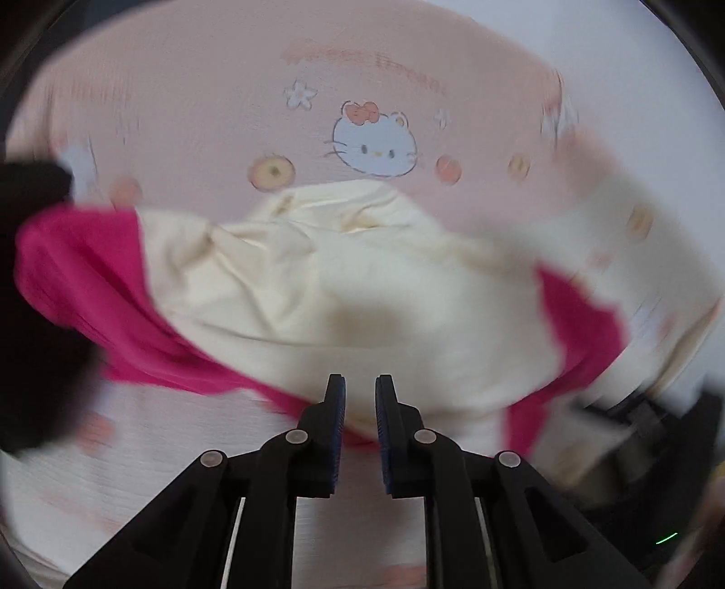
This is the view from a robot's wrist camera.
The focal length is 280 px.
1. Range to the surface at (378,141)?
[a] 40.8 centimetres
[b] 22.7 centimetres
a
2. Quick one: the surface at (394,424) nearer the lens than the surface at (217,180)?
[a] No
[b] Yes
b
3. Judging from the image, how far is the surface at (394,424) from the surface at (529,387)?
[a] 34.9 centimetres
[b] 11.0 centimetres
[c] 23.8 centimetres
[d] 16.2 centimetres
c
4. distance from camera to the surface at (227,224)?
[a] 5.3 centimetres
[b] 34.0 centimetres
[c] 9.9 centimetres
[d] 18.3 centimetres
b
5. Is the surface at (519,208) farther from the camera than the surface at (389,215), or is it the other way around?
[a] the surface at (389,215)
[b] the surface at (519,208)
b
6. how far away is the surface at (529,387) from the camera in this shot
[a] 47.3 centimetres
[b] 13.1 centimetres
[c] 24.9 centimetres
c
